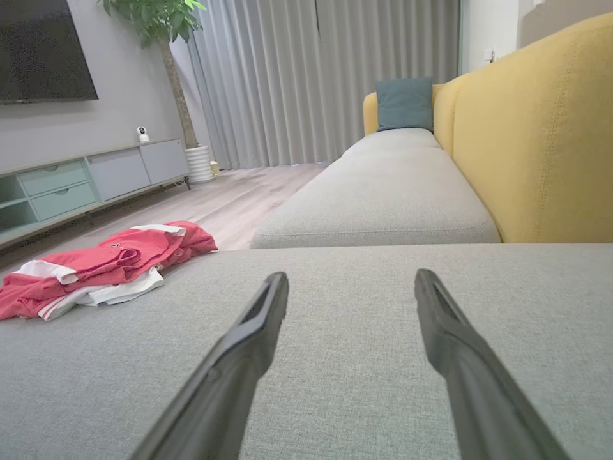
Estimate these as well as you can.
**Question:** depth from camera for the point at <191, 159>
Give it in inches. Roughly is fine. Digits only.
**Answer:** 136

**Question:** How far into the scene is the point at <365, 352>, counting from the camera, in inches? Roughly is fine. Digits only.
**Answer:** 10

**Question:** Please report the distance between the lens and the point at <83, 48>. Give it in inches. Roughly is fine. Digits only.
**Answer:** 107

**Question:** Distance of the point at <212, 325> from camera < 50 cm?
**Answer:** Yes

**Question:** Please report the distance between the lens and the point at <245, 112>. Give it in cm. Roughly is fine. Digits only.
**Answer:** 399

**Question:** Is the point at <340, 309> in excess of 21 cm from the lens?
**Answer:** Yes

